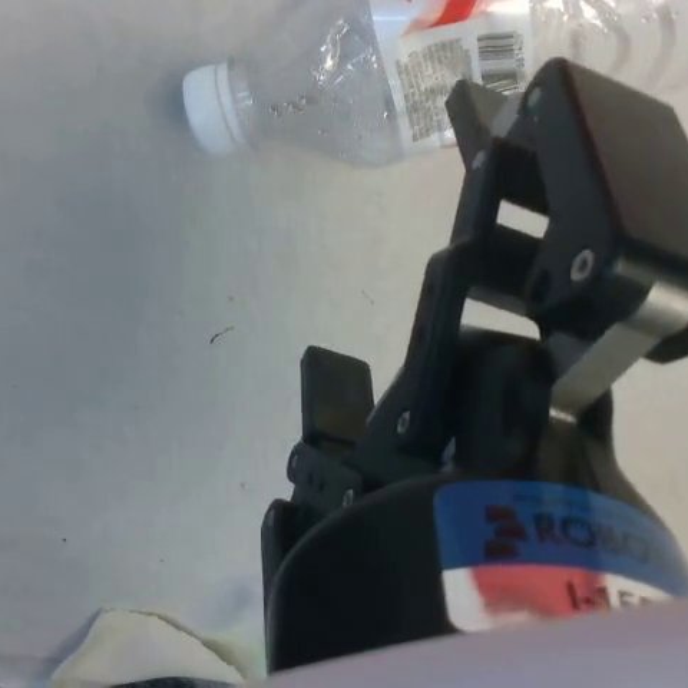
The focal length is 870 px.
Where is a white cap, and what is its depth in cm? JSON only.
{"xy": [214, 121], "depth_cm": 31.6}
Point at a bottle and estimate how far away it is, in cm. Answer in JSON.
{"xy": [350, 79], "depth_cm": 29.1}
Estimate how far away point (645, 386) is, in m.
0.48
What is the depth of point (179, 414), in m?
0.49
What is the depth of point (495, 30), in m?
0.28
